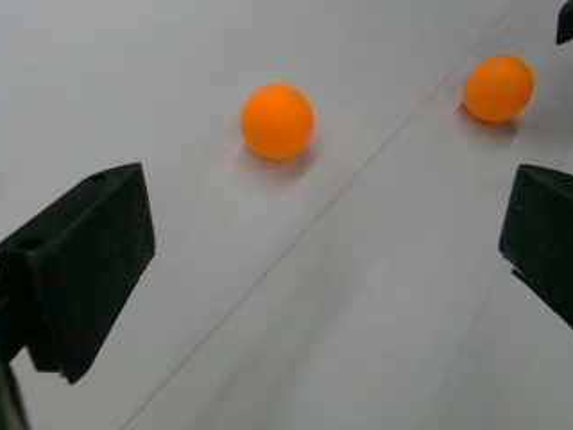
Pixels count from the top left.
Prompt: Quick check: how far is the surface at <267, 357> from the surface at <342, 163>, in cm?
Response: 11.6 cm.

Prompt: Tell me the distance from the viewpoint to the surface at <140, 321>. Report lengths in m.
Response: 0.172 m.

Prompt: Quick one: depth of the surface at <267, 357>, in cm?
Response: 16.7 cm.

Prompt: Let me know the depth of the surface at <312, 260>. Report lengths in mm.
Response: 193 mm.

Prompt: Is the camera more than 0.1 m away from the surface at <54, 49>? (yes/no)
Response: Yes.

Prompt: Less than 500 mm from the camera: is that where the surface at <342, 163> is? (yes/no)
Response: Yes.

